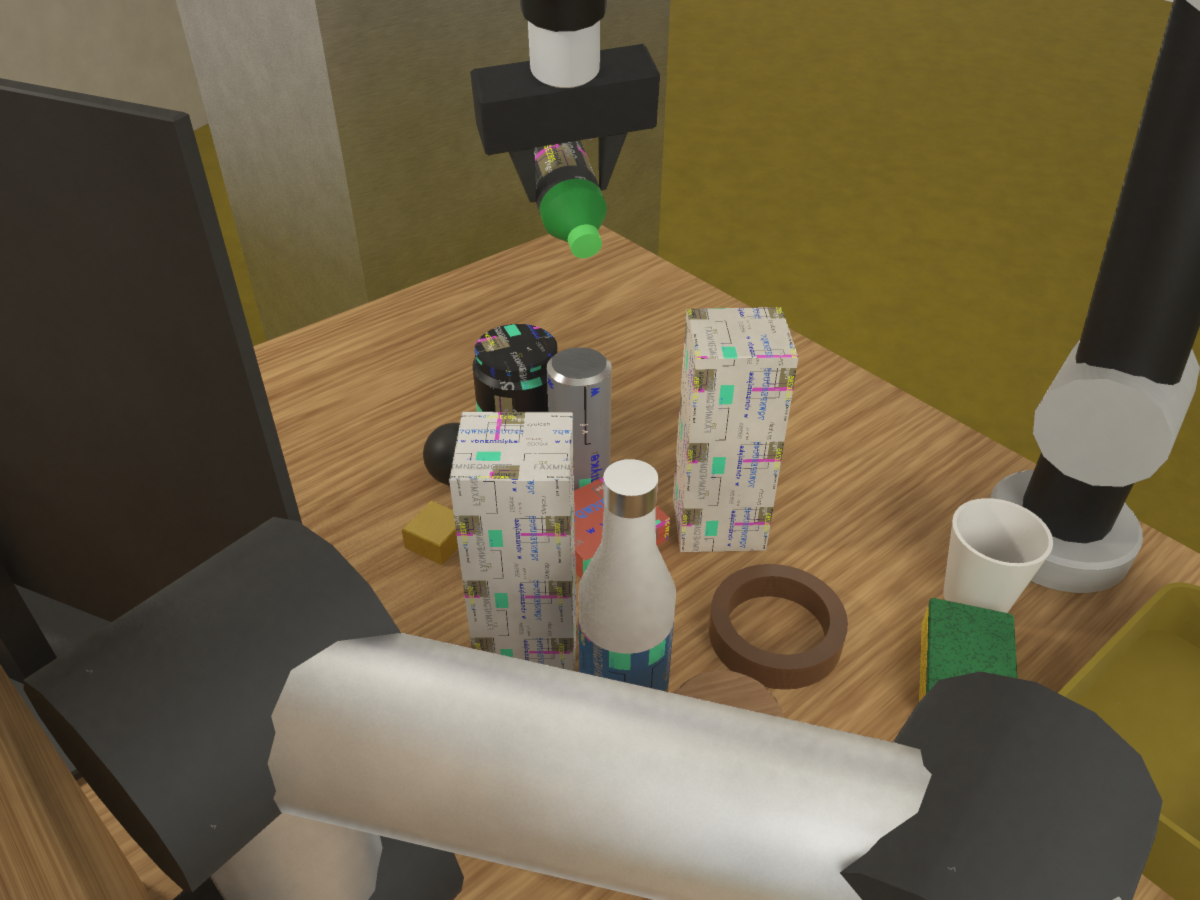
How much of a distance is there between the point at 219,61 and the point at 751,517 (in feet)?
4.420

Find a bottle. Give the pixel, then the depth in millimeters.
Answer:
(627,586), 548 millimeters

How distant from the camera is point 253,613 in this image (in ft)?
1.099

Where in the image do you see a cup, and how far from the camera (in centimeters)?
(999, 541), 74.9 centimeters

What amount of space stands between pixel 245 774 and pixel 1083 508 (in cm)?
64.8

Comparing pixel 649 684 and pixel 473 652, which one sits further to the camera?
pixel 649 684

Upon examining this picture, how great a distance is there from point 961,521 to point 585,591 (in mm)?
334

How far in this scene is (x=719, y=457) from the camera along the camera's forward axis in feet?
2.390

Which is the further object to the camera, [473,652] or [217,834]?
[473,652]

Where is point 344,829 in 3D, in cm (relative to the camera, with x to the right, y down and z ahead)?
(-10.6, 15.8, 39.5)

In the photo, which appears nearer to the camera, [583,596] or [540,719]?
[540,719]

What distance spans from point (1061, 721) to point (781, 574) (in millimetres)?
405

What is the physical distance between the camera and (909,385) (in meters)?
2.020

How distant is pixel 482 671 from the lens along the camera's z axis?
1.125 feet

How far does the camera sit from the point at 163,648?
1.054 feet

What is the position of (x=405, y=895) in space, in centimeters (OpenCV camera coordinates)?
(-9.1, 20.8, 44.2)

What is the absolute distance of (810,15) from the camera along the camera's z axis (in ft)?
13.365

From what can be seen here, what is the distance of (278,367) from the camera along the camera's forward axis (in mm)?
998

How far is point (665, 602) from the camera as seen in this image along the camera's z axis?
0.564 m
